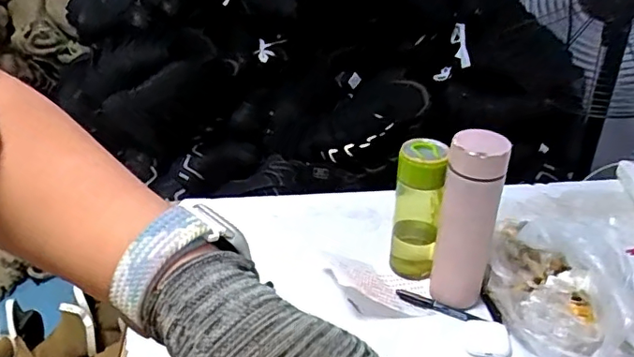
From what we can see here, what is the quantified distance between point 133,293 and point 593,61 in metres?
1.41

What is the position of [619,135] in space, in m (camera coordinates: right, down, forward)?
(0.741, -0.106, 1.367)

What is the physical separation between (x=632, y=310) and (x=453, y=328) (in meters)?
0.20

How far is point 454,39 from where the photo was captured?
1850mm

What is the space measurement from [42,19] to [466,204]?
1969 millimetres

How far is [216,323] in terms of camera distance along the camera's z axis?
22.2 cm

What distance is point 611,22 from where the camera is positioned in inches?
48.49

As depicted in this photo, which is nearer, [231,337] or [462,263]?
[231,337]

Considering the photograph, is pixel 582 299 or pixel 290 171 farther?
pixel 290 171

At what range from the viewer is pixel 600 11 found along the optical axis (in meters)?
1.23

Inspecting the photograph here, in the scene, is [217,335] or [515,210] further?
[515,210]

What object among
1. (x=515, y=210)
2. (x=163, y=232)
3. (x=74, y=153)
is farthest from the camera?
(x=515, y=210)

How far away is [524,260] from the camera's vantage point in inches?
29.67

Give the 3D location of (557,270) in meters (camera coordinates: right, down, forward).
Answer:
(0.315, 0.120, 0.731)

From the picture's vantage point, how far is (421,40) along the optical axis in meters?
1.85

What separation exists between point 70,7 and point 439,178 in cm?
181.2

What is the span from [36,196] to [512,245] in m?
0.65

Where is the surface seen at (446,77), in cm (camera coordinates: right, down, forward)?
(44.2, -34.6, 189.1)

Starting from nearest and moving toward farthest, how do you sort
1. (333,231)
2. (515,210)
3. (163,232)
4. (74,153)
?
(163,232), (74,153), (333,231), (515,210)

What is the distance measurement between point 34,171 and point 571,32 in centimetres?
132.2

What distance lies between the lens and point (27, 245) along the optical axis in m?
0.28

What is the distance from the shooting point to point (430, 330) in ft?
2.31

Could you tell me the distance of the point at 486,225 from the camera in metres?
0.65
